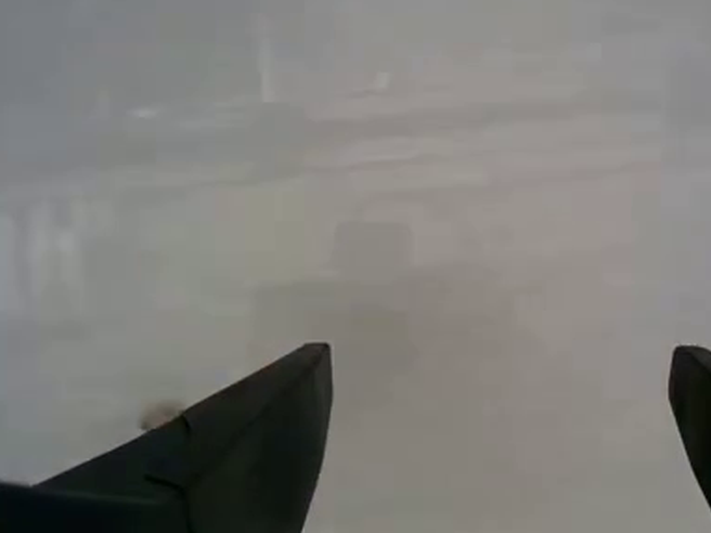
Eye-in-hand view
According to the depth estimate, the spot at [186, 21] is 23.3 cm from the camera.
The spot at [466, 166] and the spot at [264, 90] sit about 8.2 cm from each other.
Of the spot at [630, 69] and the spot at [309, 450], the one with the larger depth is the spot at [630, 69].
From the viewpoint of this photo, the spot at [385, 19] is 23.0 cm away.
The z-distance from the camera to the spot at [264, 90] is 23.3 cm.
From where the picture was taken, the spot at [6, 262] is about 23.7 cm away.
